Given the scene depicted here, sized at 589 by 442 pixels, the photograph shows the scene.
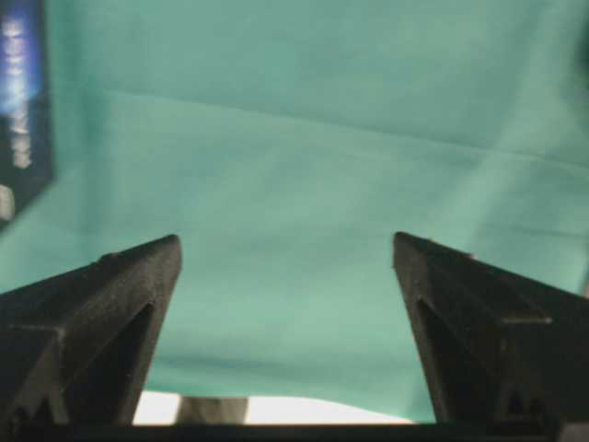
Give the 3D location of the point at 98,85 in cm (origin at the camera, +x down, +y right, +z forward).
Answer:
(-8.9, -11.9, 37.0)

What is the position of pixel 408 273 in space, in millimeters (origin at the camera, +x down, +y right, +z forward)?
(11, 29, 149)

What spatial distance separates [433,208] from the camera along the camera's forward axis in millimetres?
395

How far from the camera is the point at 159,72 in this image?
14.36 inches

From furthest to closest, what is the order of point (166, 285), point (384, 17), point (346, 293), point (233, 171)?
point (346, 293), point (233, 171), point (384, 17), point (166, 285)

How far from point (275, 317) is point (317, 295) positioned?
0.121ft

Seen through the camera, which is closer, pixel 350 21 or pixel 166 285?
pixel 166 285

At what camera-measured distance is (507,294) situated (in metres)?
0.104

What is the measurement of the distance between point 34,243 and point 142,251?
0.326 meters

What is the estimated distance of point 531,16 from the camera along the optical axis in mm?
339

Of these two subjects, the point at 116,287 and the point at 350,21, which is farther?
the point at 350,21

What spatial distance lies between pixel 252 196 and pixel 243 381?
0.518 feet

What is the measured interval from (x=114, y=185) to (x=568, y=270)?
0.313 meters

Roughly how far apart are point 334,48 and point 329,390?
0.259m

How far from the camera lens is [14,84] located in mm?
323

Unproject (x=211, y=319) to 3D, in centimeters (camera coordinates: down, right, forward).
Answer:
(6.7, -5.9, 44.4)

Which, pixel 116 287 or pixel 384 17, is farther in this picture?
pixel 384 17

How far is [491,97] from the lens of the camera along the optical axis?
361mm

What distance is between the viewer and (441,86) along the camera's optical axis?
1.180 ft

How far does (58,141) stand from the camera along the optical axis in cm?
38.7

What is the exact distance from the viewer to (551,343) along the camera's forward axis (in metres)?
0.086

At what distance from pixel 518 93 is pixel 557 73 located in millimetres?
24

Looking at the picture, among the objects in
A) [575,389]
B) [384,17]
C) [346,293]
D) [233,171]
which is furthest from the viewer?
[346,293]
